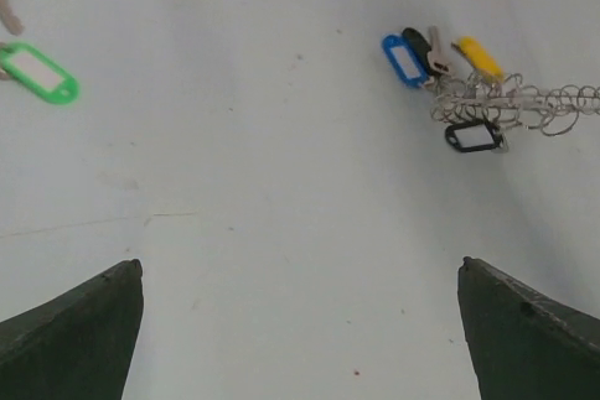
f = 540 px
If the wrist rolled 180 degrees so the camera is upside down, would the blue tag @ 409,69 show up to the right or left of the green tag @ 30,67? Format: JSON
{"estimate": "left"}
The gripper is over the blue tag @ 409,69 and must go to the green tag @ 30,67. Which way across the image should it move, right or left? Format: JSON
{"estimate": "left"}
